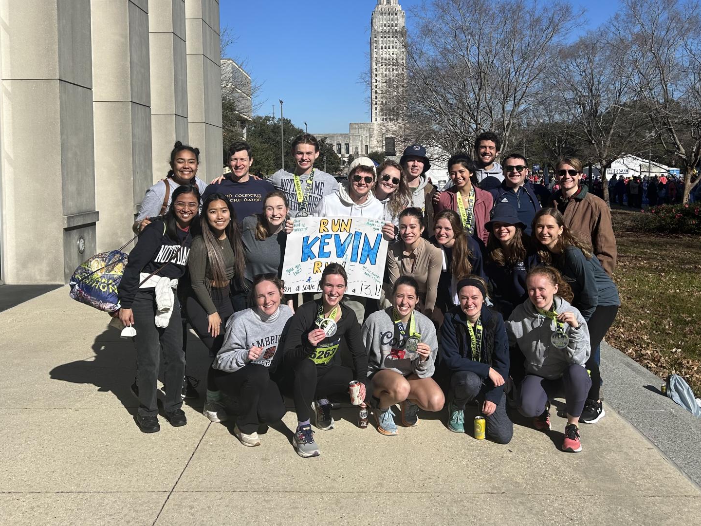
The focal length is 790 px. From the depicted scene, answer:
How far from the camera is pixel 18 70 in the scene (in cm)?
1114

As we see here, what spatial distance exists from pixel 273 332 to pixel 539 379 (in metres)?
1.82

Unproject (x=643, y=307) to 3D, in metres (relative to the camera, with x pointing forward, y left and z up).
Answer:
(11.81, -4.36, -0.66)

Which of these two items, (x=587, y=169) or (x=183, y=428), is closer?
(x=183, y=428)

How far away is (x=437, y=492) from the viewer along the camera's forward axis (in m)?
4.34

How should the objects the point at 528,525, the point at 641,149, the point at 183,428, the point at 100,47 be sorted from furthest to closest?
the point at 641,149
the point at 100,47
the point at 183,428
the point at 528,525

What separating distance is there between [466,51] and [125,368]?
29.0 m

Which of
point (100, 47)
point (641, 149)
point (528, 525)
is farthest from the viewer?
point (641, 149)

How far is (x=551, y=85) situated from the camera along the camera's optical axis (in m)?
35.4

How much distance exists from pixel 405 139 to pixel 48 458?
35126 millimetres

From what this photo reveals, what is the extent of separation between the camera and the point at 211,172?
21207mm

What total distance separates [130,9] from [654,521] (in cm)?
1322

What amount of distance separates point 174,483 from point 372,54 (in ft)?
137

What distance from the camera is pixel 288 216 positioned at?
6.38m

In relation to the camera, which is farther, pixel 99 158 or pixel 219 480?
pixel 99 158

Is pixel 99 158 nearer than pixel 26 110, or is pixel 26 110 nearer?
pixel 26 110

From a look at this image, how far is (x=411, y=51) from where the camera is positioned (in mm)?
34352

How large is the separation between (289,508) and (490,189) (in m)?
3.65

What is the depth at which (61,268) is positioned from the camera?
1149cm

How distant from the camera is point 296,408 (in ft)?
16.8

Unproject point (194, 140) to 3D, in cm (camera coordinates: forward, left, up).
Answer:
(2103, 412, 323)

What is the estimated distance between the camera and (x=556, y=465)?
15.7 feet

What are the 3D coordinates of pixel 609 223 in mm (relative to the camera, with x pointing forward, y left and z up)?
(6076, -1982, 303)
